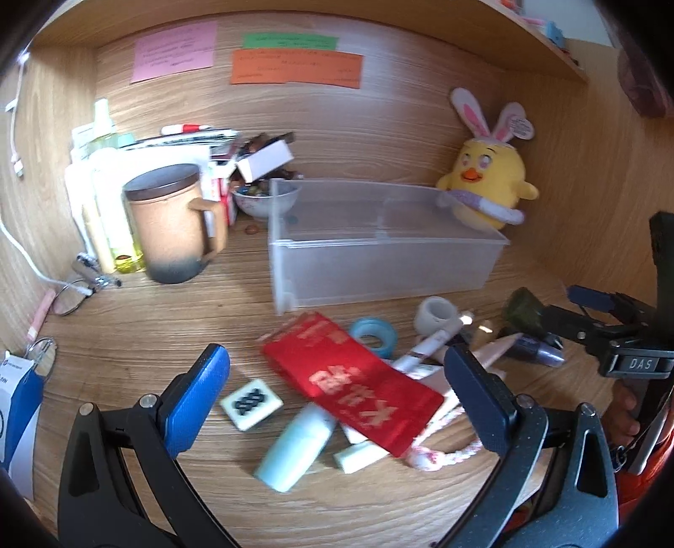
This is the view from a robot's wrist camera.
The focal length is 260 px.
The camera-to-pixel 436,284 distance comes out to twenty-seven centimetres.
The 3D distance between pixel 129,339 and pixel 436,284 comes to thirty-two centimetres.
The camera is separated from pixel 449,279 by twenty-seven centimetres.
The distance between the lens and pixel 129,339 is eighteen centimetres.
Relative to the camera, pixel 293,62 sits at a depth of thirty centimetres.
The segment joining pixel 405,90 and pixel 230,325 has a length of forty-five centimetres.
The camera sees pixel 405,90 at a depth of thirty-six centimetres.
